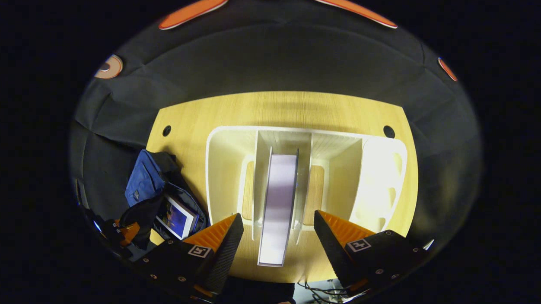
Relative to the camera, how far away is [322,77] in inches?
12.12

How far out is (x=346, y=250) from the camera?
58 mm

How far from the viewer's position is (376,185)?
6.95 inches

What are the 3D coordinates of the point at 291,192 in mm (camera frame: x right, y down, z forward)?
(21, 48, 139)

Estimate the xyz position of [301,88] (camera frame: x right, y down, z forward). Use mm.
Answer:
(99, -232, 396)

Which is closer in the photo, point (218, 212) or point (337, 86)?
point (218, 212)

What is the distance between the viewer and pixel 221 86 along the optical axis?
38.1cm

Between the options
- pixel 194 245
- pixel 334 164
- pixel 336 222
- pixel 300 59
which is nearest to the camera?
pixel 194 245

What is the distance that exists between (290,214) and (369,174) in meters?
0.152

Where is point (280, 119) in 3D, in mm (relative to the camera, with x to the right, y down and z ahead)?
(29, -112, 415)

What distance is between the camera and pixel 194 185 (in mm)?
394

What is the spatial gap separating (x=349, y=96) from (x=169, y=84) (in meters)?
0.619

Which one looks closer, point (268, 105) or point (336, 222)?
point (336, 222)

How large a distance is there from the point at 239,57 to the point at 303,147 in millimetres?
261

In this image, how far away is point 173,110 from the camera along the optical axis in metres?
0.497

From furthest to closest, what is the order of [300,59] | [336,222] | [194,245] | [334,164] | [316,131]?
[334,164] > [300,59] > [316,131] > [336,222] > [194,245]

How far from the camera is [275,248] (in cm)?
12.1

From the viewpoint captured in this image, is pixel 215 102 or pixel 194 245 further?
pixel 215 102

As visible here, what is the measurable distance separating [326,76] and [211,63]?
0.292 meters

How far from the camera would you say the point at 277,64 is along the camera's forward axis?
26.4cm

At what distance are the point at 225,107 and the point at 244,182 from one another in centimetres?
30.1

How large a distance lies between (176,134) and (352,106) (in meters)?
0.663

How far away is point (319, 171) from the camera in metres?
0.352
